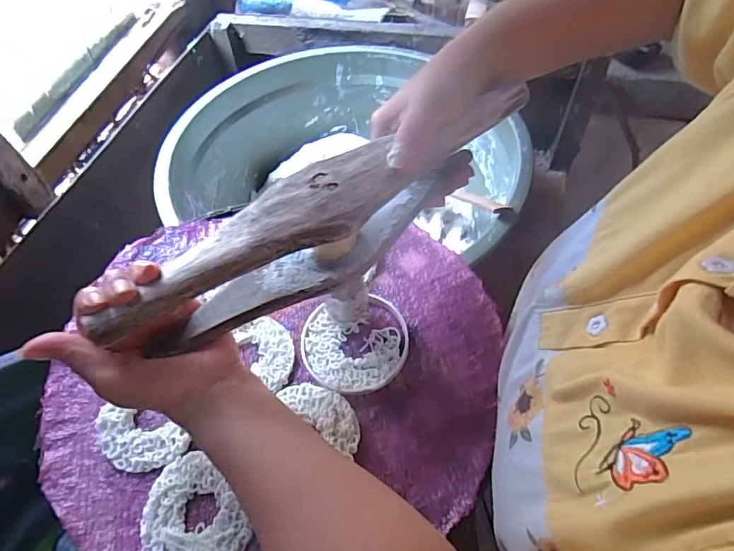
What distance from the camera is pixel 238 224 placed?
29.2cm

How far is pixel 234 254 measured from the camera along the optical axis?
11.00 inches

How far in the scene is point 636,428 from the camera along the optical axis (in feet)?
0.707

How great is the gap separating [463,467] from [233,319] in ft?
0.619

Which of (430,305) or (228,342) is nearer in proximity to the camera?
(228,342)

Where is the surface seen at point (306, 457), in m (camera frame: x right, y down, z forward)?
(-0.034, 0.101, 0.266)

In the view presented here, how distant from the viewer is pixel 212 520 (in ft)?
1.063

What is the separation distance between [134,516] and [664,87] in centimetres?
81.1

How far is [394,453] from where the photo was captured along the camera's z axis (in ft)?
1.155

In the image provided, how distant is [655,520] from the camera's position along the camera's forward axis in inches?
7.13

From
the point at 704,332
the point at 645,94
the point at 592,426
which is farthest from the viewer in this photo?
the point at 645,94

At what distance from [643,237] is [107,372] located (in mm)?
305

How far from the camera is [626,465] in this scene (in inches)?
8.11

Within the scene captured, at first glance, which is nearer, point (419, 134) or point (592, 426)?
point (592, 426)

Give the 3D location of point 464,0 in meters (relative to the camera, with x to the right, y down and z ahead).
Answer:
(0.162, -0.462, 0.850)

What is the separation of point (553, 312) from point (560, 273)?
0.026 m

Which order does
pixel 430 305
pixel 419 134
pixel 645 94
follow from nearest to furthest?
pixel 419 134, pixel 430 305, pixel 645 94

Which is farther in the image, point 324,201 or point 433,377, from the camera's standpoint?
point 433,377

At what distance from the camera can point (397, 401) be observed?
14.75 inches

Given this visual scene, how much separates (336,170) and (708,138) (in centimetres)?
19.8

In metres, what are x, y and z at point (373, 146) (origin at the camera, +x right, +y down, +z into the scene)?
(0.004, -0.083, 0.321)

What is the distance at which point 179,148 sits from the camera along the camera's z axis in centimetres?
58.6

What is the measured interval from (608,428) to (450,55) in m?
0.243
